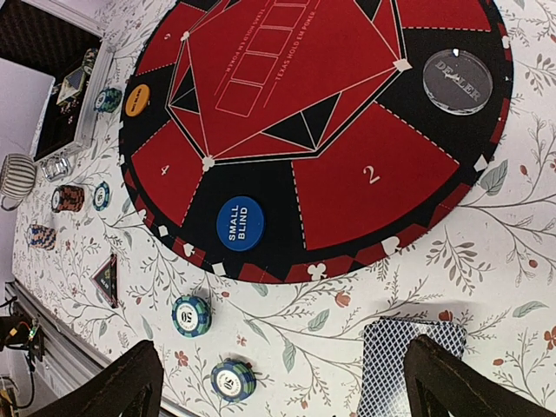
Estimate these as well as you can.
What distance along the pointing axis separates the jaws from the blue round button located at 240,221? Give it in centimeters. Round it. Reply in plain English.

The forward offset of the blue round button located at 240,221 from the gripper's fingertips along the gripper's pointing direction is 16 centimeters.

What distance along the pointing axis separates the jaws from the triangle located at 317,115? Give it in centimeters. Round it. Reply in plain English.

The forward offset of the triangle located at 317,115 from the gripper's fingertips along the gripper's pointing direction is 20 centimeters.

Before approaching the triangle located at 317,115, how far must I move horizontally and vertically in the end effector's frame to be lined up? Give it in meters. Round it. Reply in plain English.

The alignment correction needed for the triangle located at 317,115 in the end effector's frame is 0.03 meters to the right and 0.05 meters up.

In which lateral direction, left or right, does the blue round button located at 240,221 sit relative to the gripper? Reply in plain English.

From the hand's current position, the blue round button located at 240,221 is to the left.

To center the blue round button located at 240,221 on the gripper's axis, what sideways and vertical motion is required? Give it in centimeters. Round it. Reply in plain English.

In gripper coordinates, pointing the fingers straight at the blue round button located at 240,221 calls for a shift of 3 centimeters to the left and 3 centimeters down.

